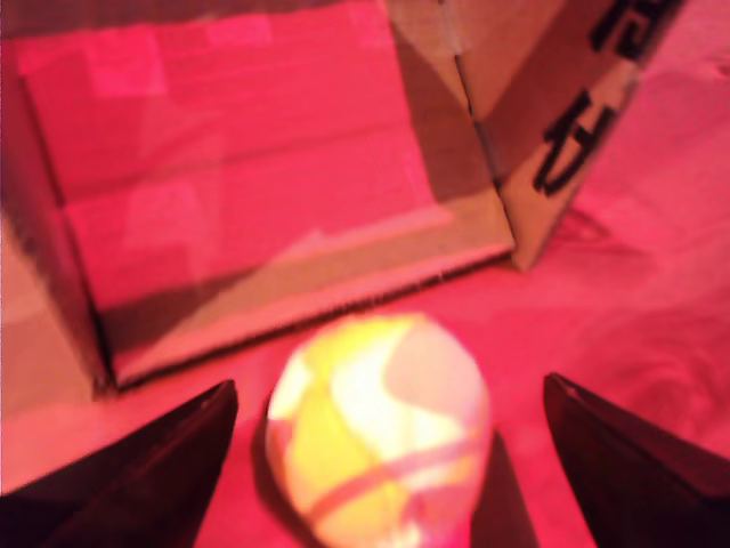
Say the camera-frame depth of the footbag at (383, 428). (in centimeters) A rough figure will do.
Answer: It's roughly 10 centimeters from the lens.
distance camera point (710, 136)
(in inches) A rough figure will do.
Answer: Approximately 10 inches.
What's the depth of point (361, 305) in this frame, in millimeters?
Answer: The depth is 169 millimeters.
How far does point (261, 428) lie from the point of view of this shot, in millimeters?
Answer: About 141 millimeters from the camera.
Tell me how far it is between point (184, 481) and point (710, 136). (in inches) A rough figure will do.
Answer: Looks like 11 inches.
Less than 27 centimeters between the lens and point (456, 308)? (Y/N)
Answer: Y
